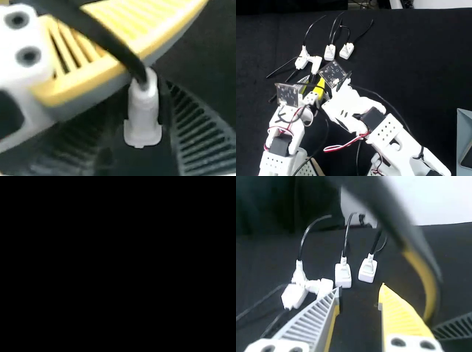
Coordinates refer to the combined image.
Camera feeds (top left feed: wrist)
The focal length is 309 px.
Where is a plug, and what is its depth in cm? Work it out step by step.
Position in the image: (142, 121)
Endpoints: (127, 108), (158, 108)
Span in the image = 158 - 127 = 31 px
Physical span ≈ 1.1 cm
Depth = focal length · physical span / span in the image = 309 · 1.1 / 31 = 11.0 cm
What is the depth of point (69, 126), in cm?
9.9
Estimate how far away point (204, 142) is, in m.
0.09
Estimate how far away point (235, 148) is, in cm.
9.1
